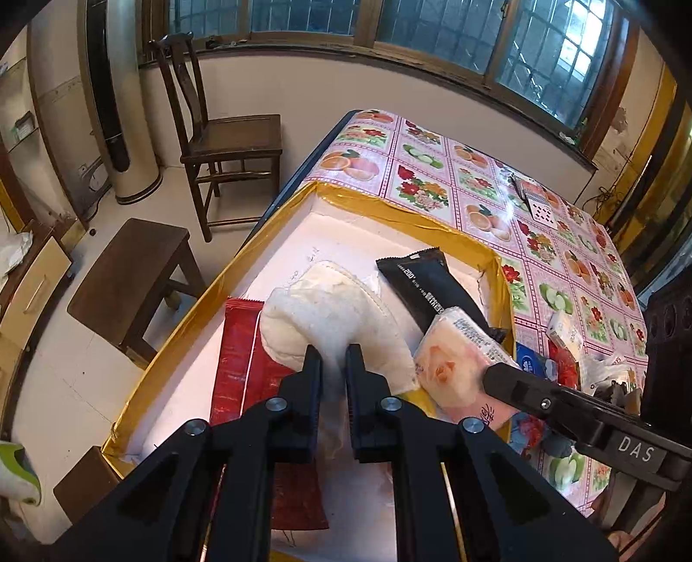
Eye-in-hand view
Between the spot at pixel column 332, row 254 and the white fluffy cloth @ column 320, row 312, the greater distance from the camera belongs to the spot at pixel column 332, row 254.
Between the tray @ column 381, row 207 and the spot at pixel column 428, row 189, the greater distance from the camera belongs to the spot at pixel column 428, row 189.
Between the spot at pixel column 453, row 181 and the spot at pixel column 155, row 265, the greater distance from the camera belongs to the spot at pixel column 155, row 265.
